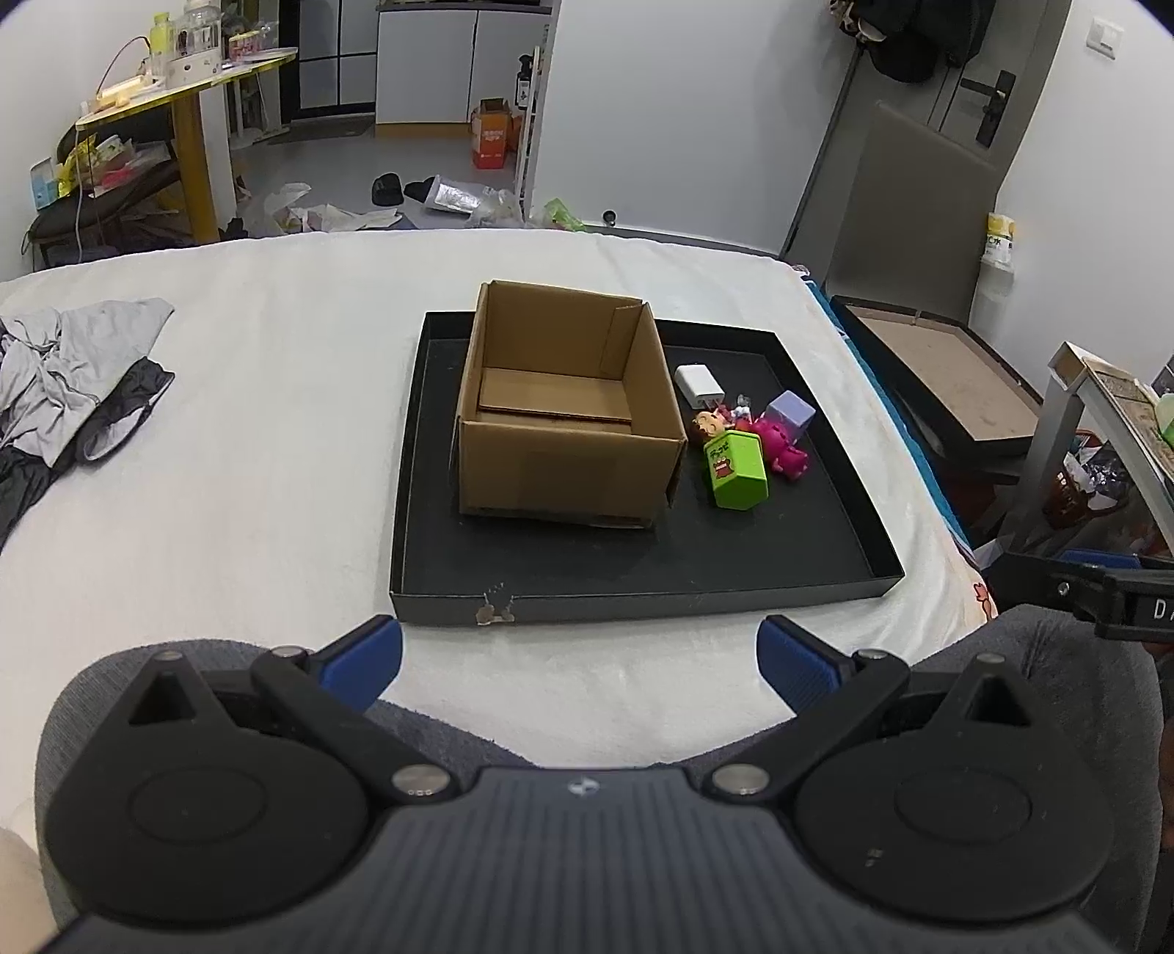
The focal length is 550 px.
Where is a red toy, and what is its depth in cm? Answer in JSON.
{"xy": [784, 459], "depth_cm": 49.0}
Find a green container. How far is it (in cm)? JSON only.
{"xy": [739, 485], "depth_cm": 44.0}
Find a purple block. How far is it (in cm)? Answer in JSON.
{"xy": [789, 409], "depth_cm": 50.9}
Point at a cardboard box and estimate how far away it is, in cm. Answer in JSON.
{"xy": [577, 409], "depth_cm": 50.1}
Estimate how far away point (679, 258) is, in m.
0.77
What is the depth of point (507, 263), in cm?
68.5
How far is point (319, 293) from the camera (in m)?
0.60
